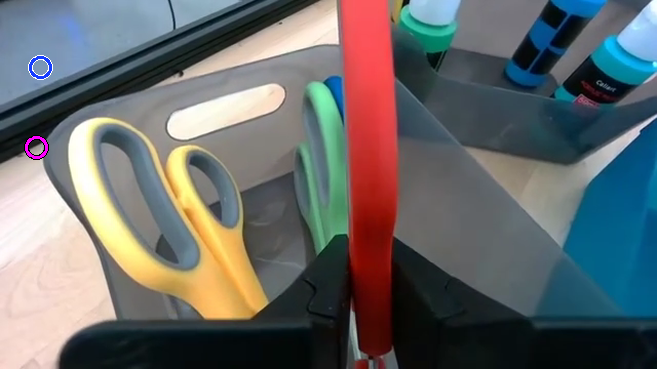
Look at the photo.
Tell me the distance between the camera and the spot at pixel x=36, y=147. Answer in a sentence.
I'd say 203 mm.
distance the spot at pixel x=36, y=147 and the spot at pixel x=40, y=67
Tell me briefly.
Roughly 1680 mm in a straight line.
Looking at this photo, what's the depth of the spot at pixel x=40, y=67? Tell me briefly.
Estimated at 1408 mm.
